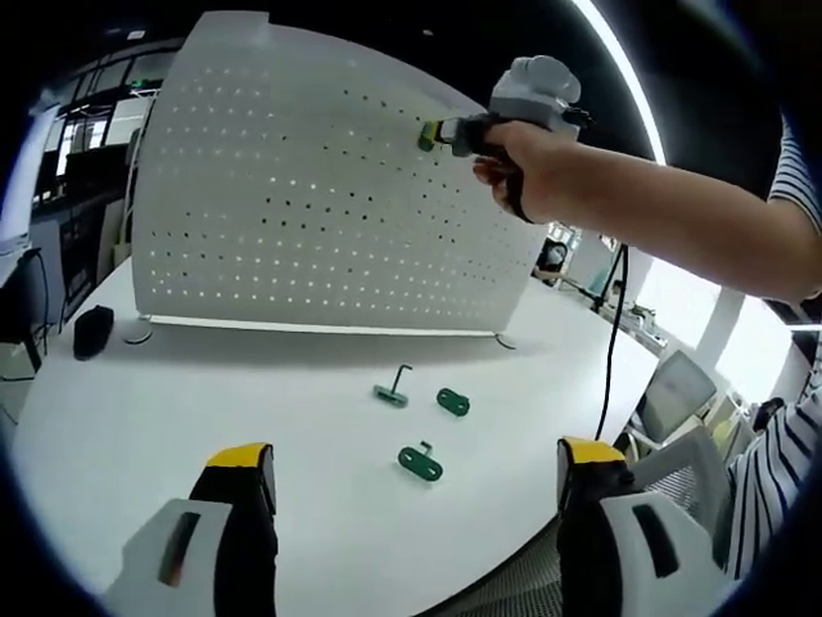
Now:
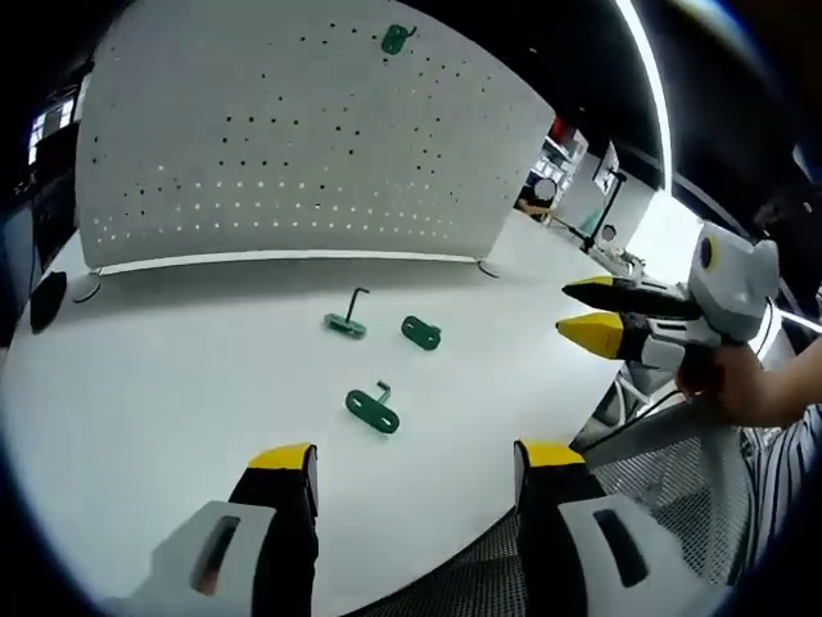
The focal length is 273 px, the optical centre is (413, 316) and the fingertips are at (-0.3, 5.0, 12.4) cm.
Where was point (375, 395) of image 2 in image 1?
[421, 451]
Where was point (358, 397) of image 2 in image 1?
[409, 453]
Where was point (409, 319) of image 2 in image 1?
[443, 390]
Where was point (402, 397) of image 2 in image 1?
[442, 453]
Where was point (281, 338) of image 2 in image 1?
[334, 404]
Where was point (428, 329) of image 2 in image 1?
[458, 398]
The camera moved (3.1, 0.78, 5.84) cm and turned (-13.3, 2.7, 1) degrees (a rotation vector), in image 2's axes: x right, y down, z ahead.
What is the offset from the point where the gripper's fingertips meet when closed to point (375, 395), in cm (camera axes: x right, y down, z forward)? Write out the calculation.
Match in image 1: (421, 451)
Lens distortion: too large to triangulate
Depth ≈ 22.3 cm
Right of the camera ≈ -3.3 cm
Down from the camera ≈ 6.6 cm
From the fingertips = (right, down, depth) - fingertips = (-3.3, 6.6, 22.3) - (-0.3, 5.0, 12.4) = (-3.0, 1.6, 9.9) cm
Between the fingers? no
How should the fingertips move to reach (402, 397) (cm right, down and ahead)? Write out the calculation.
Match in image 1: (442, 453)
Lens distortion: too large to triangulate
Depth ≈ 23.1 cm
Right of the camera ≈ -1.0 cm
Down from the camera ≈ 7.1 cm
From the fingertips = (right, down, depth) - fingertips = (-1.0, 7.1, 23.1) - (-0.3, 5.0, 12.4) = (-0.7, 2.1, 10.7) cm
Between the fingers? no
